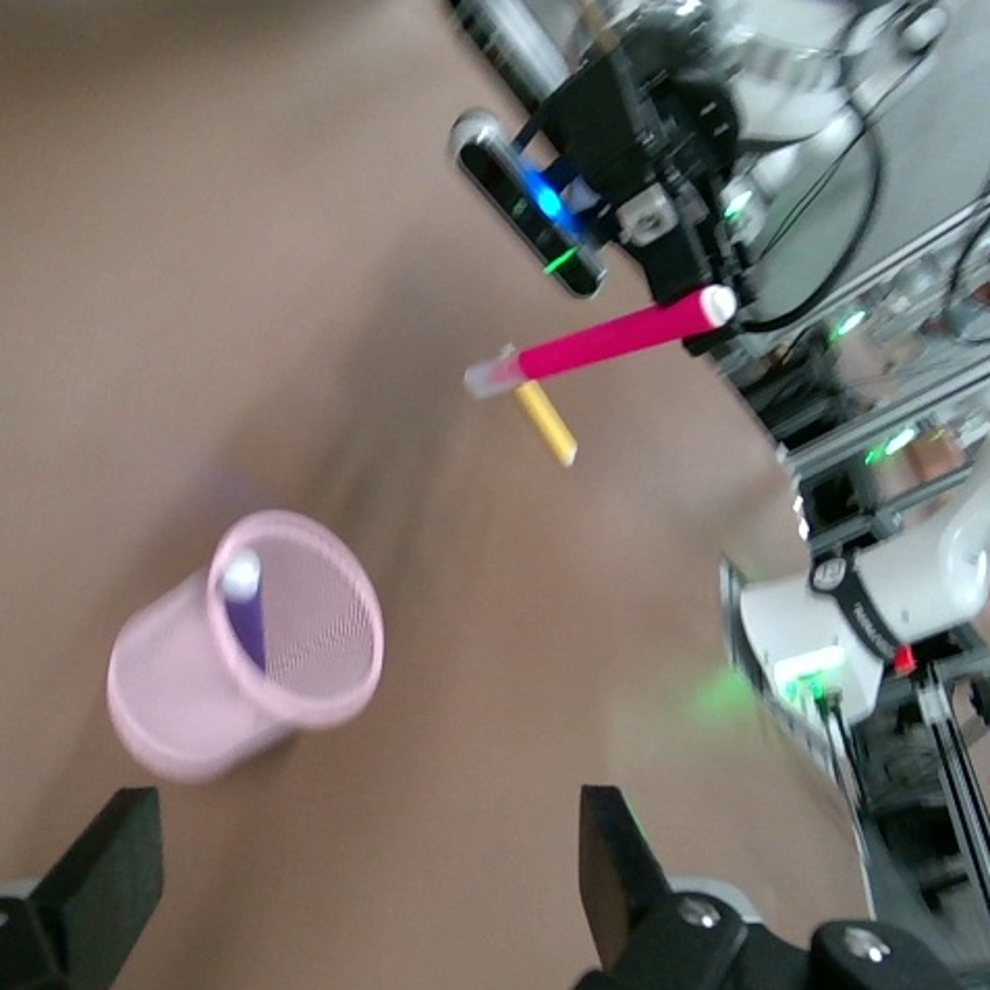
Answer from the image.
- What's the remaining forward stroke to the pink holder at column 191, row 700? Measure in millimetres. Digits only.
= 164
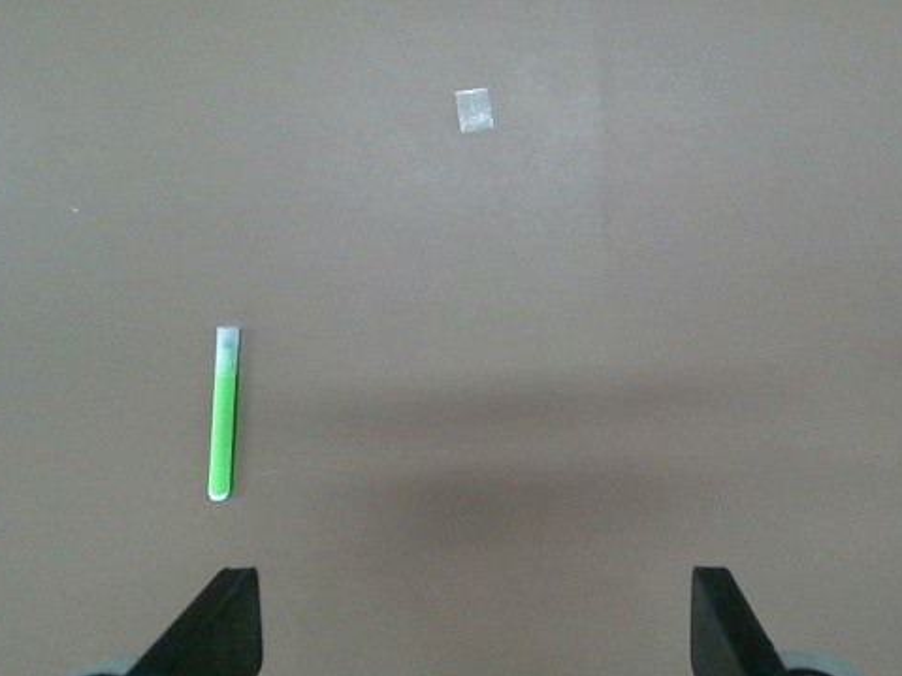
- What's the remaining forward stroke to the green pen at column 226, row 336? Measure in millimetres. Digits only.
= 379
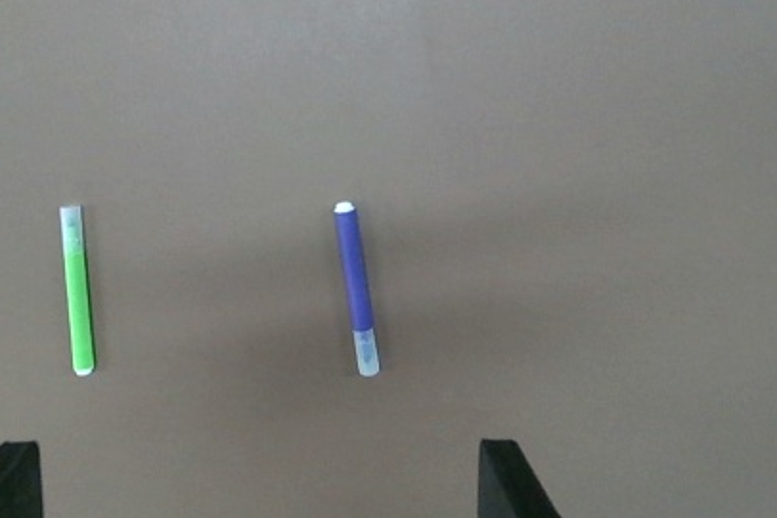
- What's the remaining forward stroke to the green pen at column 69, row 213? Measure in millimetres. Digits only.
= 396
